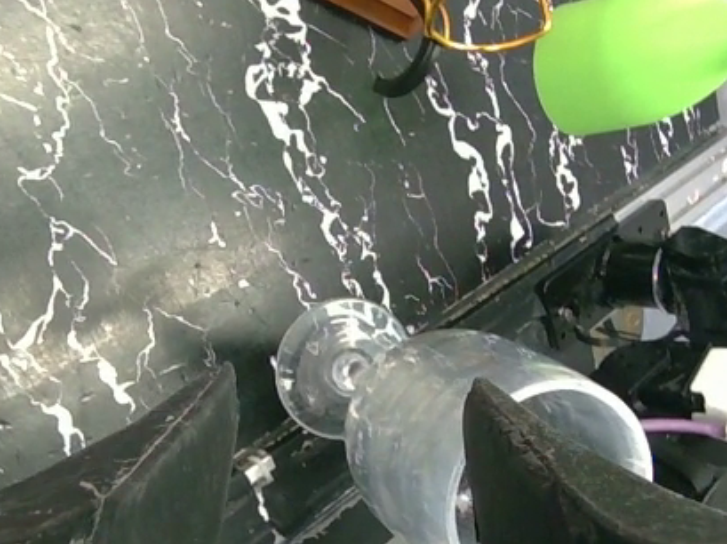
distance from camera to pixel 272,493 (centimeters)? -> approx. 45.6 cm
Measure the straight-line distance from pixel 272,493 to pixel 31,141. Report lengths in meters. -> approx. 0.260 m
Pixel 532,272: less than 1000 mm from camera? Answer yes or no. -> yes
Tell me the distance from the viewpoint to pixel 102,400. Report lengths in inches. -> approx. 15.1 in
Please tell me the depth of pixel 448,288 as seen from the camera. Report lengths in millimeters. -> approx. 539 mm
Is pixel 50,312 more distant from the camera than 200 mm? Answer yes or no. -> yes
